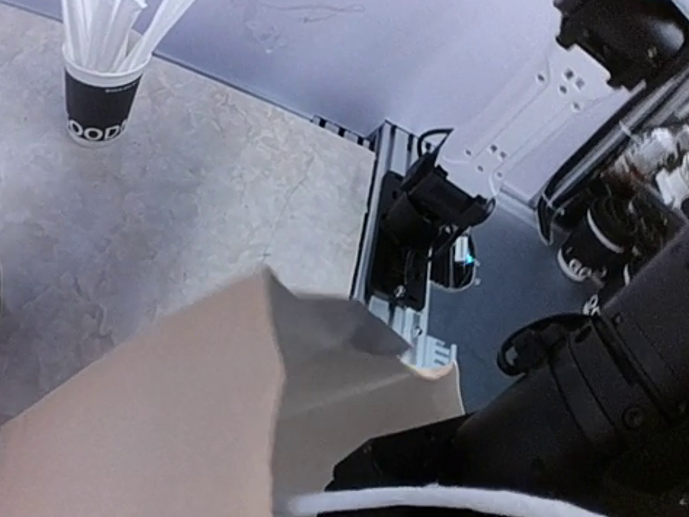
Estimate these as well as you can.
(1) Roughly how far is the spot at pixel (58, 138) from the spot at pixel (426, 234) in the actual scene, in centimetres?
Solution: 41.5 centimetres.
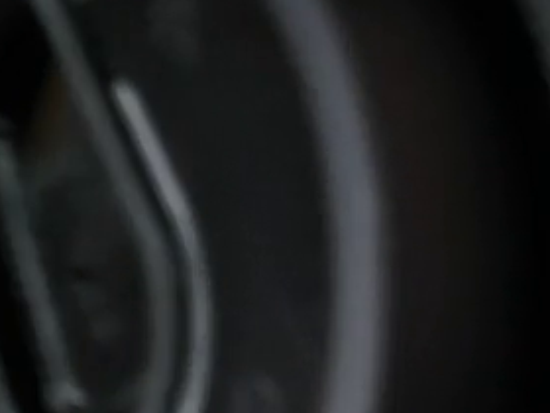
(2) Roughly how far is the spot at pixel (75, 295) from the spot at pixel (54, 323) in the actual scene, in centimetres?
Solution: 0.4 centimetres.
